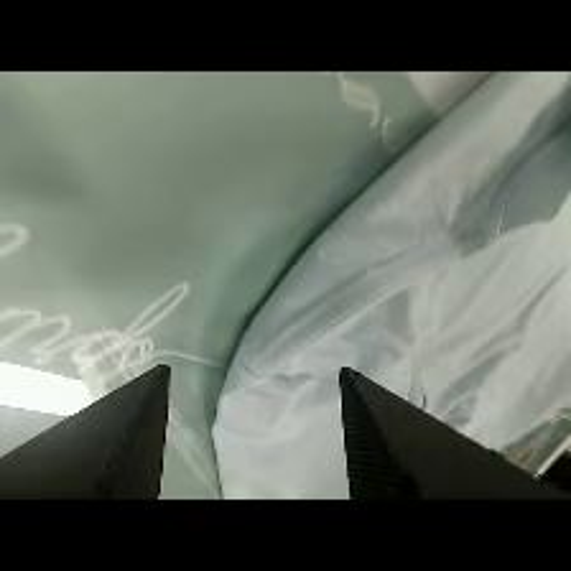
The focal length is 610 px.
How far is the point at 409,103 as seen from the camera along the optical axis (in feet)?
0.79

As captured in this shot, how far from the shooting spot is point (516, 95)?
285 mm

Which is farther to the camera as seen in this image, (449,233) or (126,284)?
(449,233)

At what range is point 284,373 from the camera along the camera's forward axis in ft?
0.93

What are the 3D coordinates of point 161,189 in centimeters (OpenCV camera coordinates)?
(-3.2, -3.2, 18.6)

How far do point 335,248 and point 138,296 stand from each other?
0.304 feet

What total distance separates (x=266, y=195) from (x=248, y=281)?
0.04 meters

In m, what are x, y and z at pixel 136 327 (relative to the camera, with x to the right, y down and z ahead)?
(-0.044, 0.011, 0.209)

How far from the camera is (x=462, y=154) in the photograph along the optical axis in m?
0.28

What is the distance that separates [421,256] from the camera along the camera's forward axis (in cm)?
30.0

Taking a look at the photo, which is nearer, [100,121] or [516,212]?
[100,121]

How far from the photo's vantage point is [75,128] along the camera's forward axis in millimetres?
159

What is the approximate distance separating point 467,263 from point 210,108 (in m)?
0.22

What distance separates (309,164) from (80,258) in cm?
9.0

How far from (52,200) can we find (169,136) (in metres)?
0.04

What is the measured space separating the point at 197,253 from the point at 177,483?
127 millimetres

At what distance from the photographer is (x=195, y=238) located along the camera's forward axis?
0.20 m

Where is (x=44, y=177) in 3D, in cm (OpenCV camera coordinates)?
(-5.8, -3.1, 16.0)

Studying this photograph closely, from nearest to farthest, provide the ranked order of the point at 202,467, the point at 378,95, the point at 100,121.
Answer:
the point at 100,121, the point at 378,95, the point at 202,467

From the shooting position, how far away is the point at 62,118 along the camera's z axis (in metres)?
0.15

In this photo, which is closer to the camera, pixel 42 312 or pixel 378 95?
pixel 42 312

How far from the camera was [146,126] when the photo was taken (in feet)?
0.56

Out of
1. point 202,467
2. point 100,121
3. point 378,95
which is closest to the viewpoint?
point 100,121
